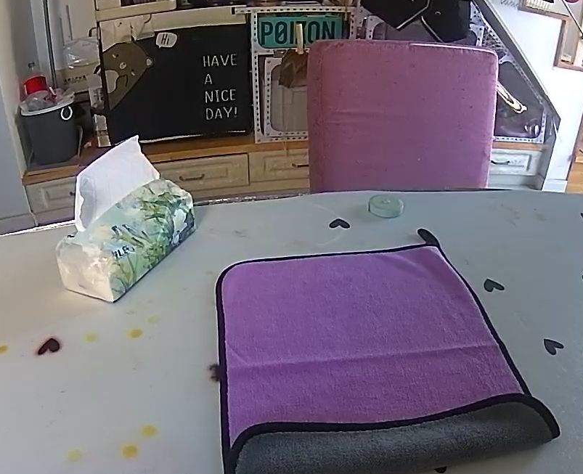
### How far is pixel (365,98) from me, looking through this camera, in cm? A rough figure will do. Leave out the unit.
198

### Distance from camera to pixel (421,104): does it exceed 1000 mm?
Yes

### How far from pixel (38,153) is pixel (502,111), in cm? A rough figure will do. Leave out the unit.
207

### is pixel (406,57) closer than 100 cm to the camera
No

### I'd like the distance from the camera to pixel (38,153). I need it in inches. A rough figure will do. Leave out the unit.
87

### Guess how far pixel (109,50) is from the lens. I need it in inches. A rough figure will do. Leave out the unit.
81

